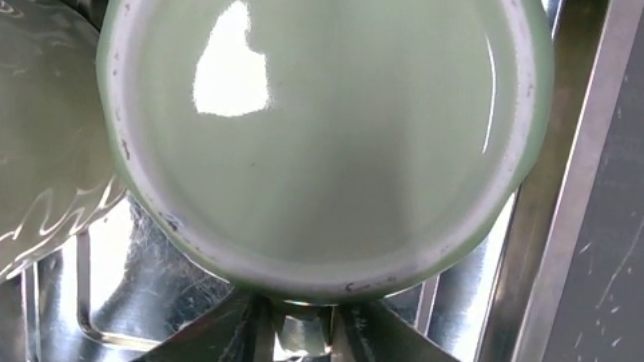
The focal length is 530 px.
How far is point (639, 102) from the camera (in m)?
0.17
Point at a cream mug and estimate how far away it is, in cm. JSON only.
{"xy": [3, 168], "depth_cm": 11.2}
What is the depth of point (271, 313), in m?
0.11
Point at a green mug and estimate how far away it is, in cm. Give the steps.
Location: (326, 55)
Edges: (103, 99), (552, 68)
Size in pixels = sqrt((552 - 103)**2 + (99 - 68)**2) = 450 px
Real size ~ 8.1 cm
Depth = focal length * real size / size in pixels = 530 * 8.1 / 450 = 9.5 cm
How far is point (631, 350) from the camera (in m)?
0.20
